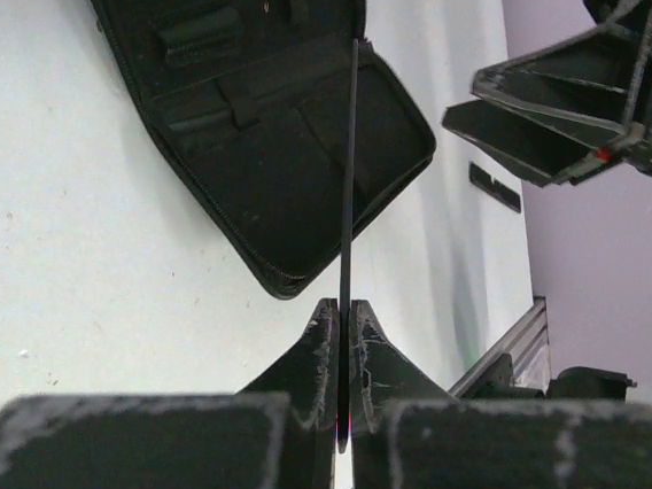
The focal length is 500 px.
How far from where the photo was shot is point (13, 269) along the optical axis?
0.196 metres

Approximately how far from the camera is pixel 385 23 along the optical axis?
1.427 ft

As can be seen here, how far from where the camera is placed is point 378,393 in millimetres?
78

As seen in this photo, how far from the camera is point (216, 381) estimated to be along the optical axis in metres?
0.268

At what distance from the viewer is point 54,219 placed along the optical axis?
0.209 metres

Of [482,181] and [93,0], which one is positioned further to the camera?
[482,181]

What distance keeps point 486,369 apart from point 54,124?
1.670 ft

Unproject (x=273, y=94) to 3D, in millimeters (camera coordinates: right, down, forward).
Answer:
(-31, -91, 302)

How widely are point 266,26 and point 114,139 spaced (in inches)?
4.64

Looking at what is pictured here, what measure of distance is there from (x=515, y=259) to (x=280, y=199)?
0.496 metres

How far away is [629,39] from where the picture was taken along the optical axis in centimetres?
25.8

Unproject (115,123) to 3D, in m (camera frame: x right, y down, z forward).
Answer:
(-0.097, -0.056, 0.232)

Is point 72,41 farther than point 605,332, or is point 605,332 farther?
point 605,332

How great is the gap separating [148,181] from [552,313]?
0.716 metres

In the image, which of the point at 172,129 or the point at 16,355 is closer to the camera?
the point at 16,355

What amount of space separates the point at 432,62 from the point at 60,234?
0.416 m

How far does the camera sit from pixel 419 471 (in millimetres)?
31

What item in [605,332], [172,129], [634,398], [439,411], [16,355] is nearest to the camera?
[439,411]

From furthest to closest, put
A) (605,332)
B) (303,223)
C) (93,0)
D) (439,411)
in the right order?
(605,332), (303,223), (93,0), (439,411)

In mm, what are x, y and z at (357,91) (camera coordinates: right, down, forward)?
(25, -117, 378)

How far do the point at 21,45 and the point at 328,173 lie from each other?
0.597 ft

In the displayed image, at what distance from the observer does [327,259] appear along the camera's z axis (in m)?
0.300

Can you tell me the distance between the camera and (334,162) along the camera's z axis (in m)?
0.339
